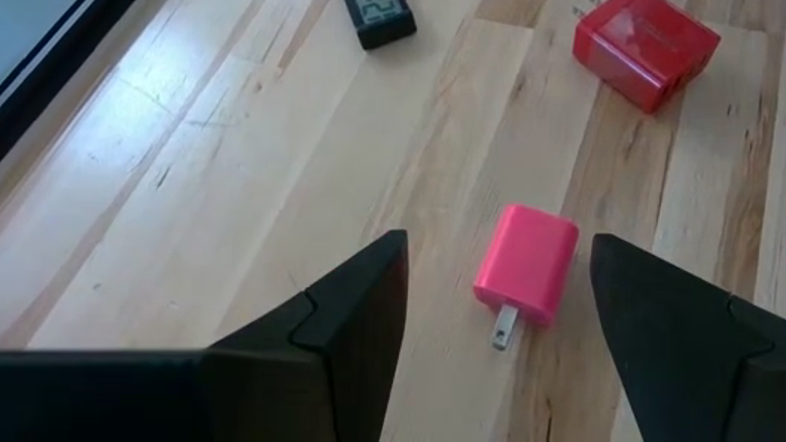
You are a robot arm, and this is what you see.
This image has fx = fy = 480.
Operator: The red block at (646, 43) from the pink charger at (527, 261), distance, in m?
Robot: 0.130
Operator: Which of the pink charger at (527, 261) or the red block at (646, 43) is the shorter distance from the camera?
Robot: pink charger
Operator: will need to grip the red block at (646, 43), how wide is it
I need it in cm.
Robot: 6.0
